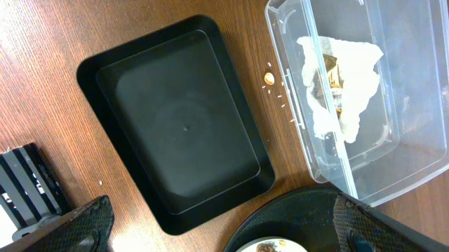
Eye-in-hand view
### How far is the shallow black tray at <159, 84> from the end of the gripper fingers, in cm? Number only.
26.9

